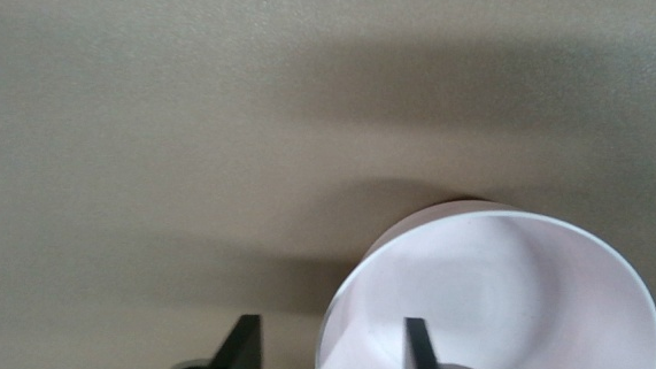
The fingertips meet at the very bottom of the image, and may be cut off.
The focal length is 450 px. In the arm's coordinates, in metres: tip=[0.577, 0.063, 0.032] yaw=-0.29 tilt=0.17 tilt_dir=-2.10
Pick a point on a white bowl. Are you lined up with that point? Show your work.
White bowl: pixel (525, 299)
Spot straight below the gripper: (331, 357)
Gap right in the picture ~ 0.079 m
Gap up in the picture ~ 0.008 m
Picture right, in the arm's axes = (cos(yaw), sin(yaw)) = (cos(-0.29), sin(-0.29)) = (0.958, -0.286)
Picture up, in the arm's axes = (-sin(yaw), cos(yaw)) = (0.286, 0.958)
Move = gap right * picture right + gap up * picture up = 0.079 * (0.958, -0.286) + 0.008 * (0.286, 0.958) = (0.078, -0.015) m
Goal = tip + move = (0.577, 0.063) + (0.078, -0.015) = (0.655, 0.048) m
Distance to move = sqrt(0.078**2 + (-0.015)**2) = 0.079 m
Lined up (within 0.02 m)? 0.079 >= 0.02, so no
